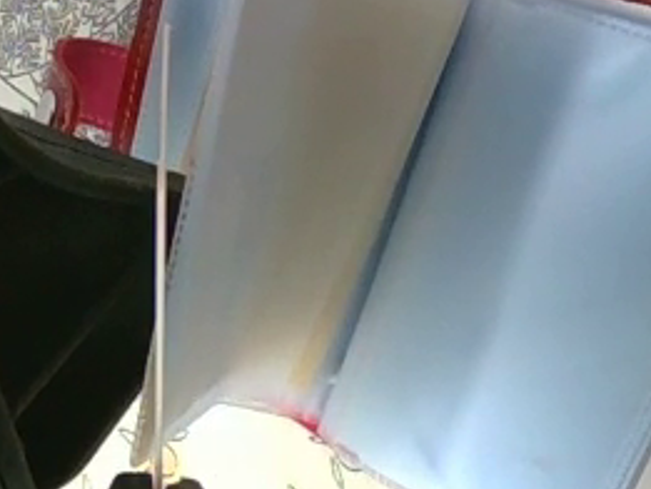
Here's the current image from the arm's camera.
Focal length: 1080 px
Q1. What is the distance between the camera and point (115, 200), in mm? A rough figure will do.
A1. 179 millimeters

Q2. Any idea how far point (213, 3) is from point (115, 200), in mm? A rough figure will do.
A2. 72 millimeters

Q3. Between point (387, 205) and point (532, 417), how far is it, in mm? A rough figure will do.
A3. 49 millimeters

Q4. how far away is point (387, 205) from the camera in this shot
[mm] A rough figure will do.
A4. 216 millimeters

Q5. Quick one: depth of point (649, 288), in mm? A rough figure will do.
A5. 184 millimeters

Q6. Is the distance from the camera to point (213, 3) smaller than the distance from the camera to point (642, 480)? Reply YES or NO.
A6. NO

Q7. Estimate the camera's range to point (532, 417). [mm] A rough figure will do.
A7. 197 millimeters

